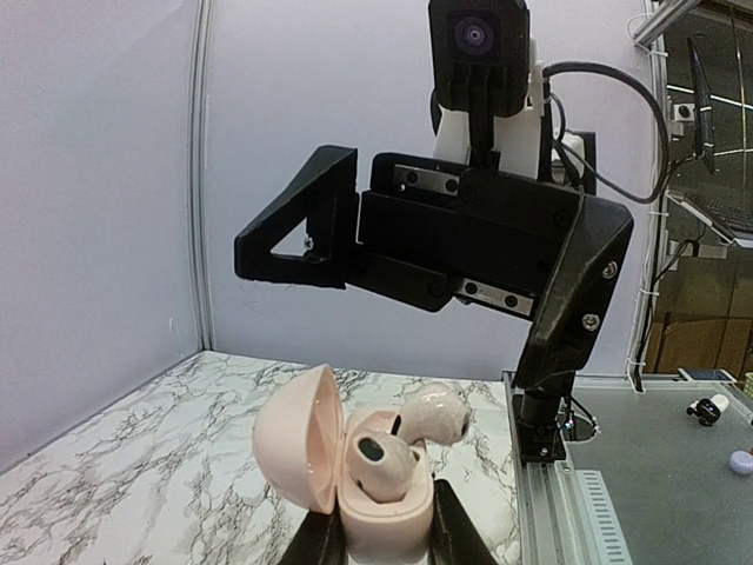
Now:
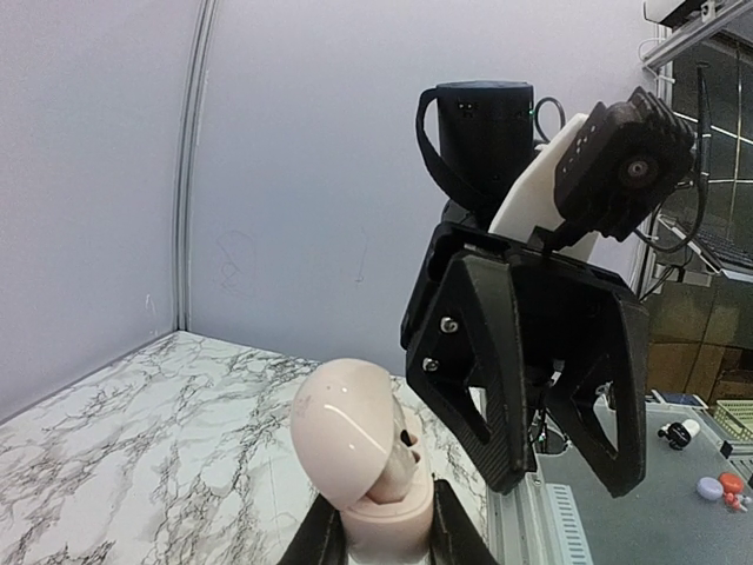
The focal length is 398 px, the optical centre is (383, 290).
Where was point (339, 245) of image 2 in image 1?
hidden
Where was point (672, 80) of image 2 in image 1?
[665, 54]
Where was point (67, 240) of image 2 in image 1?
[87, 271]
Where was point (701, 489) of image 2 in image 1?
[734, 463]
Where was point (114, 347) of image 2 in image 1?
[142, 372]
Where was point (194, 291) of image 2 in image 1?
[216, 311]
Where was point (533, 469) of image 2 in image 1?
[562, 456]
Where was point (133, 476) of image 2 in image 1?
[167, 492]
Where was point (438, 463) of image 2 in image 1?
[466, 458]
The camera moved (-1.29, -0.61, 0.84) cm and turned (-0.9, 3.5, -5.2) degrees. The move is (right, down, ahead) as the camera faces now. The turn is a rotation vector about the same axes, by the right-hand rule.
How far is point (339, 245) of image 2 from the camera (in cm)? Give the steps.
Same point in image 1: hidden, so can't triangulate
Depth by eye ≈ 81.3 cm
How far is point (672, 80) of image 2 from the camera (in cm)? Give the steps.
Same point in image 1: (665, 54)
Lens distortion: too large to triangulate
Depth by eye ≈ 57.9 cm
